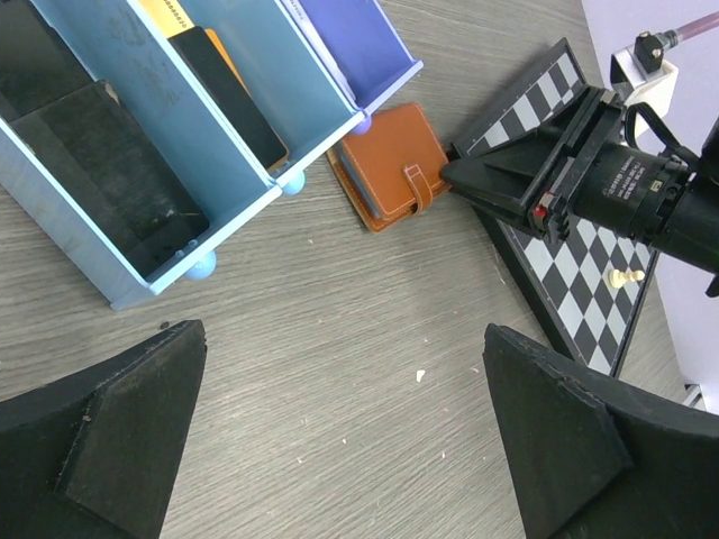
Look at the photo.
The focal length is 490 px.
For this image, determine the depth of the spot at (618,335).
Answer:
About 54.2 cm.
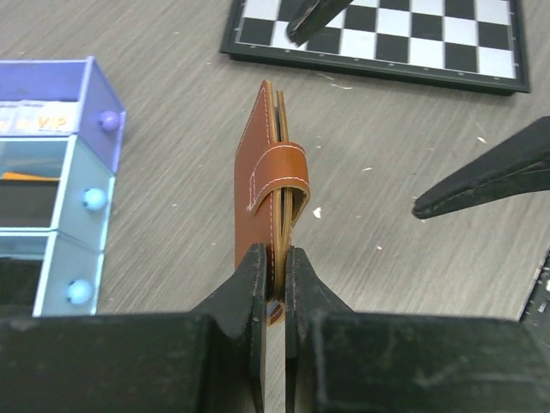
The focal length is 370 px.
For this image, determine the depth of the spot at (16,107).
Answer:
About 35.2 cm.
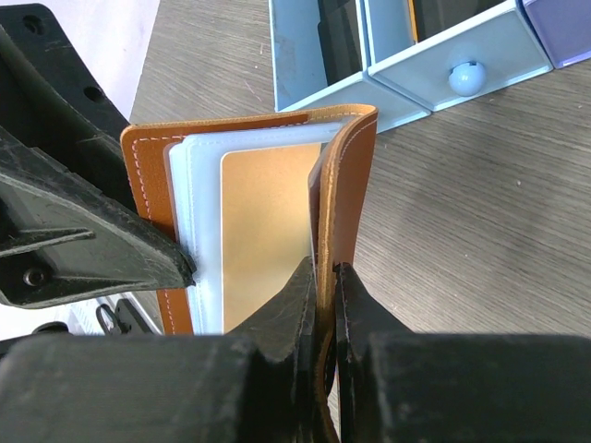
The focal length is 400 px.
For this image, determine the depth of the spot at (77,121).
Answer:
About 15.8 cm.
